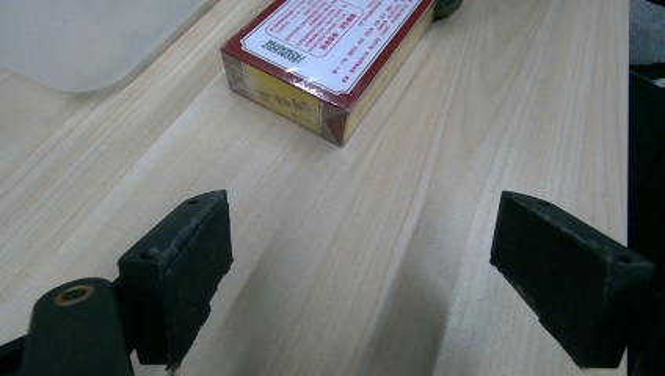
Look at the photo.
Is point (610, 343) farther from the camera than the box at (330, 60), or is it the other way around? The box at (330, 60) is more distant.
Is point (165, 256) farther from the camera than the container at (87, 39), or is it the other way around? The container at (87, 39) is more distant.
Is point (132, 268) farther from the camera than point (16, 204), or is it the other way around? Point (16, 204) is more distant.
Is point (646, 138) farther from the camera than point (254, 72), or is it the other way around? Point (646, 138) is more distant.
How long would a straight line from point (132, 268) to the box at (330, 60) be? approx 10.8 centimetres
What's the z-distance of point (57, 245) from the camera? I'd estimate 11.8 centimetres.
